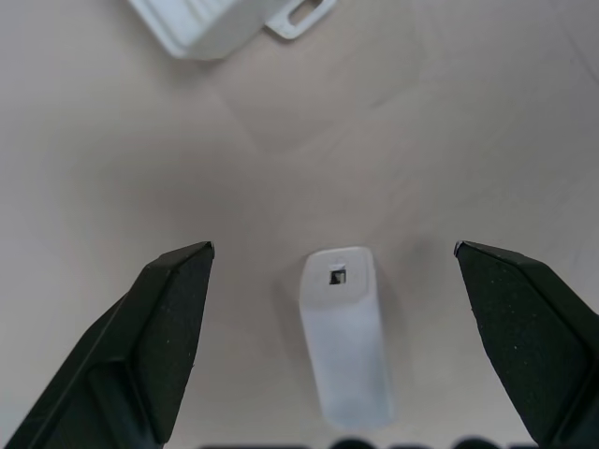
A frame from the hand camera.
the depth at pixel (356,97)?
Answer: Roughly 102 mm
What's the camera-distance offset of pixel (329,417) beyond pixel (555,388)?
Answer: Roughly 41 mm
Tell me the distance from the camera to pixel (302,94).
Answer: Roughly 103 mm
Distance from pixel (555,388) to pixel (356,97)?
Answer: Roughly 81 mm
Give an estimate of the distance between pixel (329,417) and pixel (458,205).
Answer: Roughly 73 mm
Is the distance from the camera to pixel (458,205) smaller than the distance from the camera to pixel (533,359)? Return a boolean.
Answer: False
